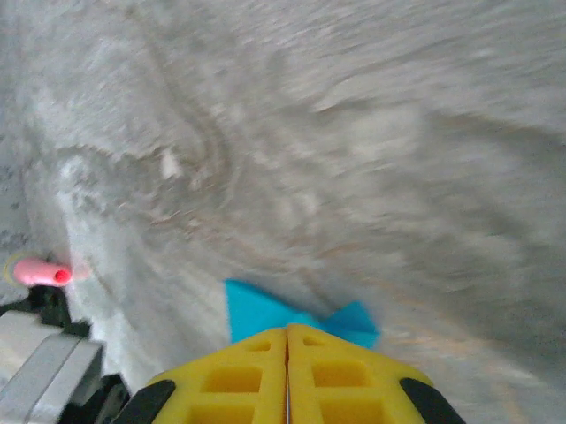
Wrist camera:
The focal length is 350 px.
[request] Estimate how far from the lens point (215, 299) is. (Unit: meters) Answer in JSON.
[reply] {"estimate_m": 0.188}
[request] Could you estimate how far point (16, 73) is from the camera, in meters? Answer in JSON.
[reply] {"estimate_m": 0.443}
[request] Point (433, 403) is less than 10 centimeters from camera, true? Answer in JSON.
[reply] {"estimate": true}
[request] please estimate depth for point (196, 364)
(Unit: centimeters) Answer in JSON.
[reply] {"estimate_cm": 7.0}
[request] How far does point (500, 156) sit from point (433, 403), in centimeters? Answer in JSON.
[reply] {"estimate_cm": 5.8}
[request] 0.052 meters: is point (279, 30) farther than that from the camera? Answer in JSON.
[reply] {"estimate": true}
